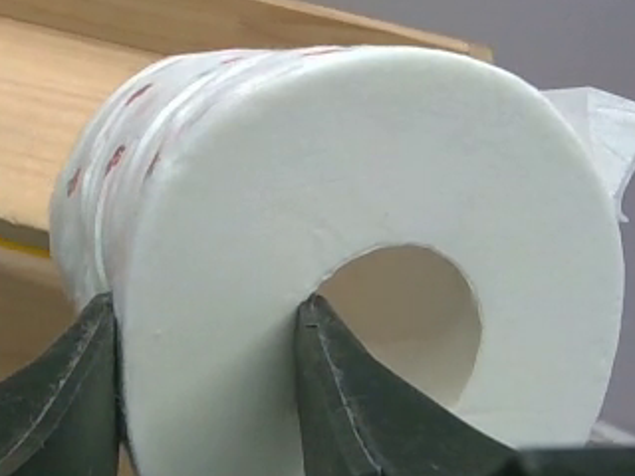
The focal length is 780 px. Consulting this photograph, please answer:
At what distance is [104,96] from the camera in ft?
1.45

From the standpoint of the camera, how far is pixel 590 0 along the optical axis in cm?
72.3

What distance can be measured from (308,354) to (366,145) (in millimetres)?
38

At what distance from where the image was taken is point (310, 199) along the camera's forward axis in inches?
5.20

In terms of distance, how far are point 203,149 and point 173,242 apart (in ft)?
0.05

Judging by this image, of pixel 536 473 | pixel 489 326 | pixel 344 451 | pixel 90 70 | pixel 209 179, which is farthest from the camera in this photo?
pixel 90 70

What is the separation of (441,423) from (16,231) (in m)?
0.31

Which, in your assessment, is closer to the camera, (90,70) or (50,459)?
(50,459)

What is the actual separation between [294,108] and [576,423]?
0.09 meters

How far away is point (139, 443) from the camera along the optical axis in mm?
131

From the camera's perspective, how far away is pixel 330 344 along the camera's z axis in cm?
11.4

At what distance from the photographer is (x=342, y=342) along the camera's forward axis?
115 millimetres

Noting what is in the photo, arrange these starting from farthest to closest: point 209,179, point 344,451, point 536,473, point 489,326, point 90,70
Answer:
point 90,70 > point 489,326 > point 209,179 > point 344,451 > point 536,473

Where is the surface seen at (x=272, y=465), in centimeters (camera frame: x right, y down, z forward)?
(-0.8, 4.1, 14.2)

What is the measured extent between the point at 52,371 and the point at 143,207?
0.03 metres

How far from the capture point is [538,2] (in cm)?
74.0

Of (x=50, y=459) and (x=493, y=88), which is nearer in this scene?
(x=50, y=459)

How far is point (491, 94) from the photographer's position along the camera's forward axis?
138 mm

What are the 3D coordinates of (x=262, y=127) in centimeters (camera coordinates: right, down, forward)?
(-0.9, -1.8, 12.6)

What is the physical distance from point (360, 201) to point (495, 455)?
65mm

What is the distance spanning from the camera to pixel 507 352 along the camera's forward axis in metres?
0.15

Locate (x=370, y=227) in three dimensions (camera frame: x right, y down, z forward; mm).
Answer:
(9, -2, 138)

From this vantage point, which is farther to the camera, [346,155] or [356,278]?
[356,278]
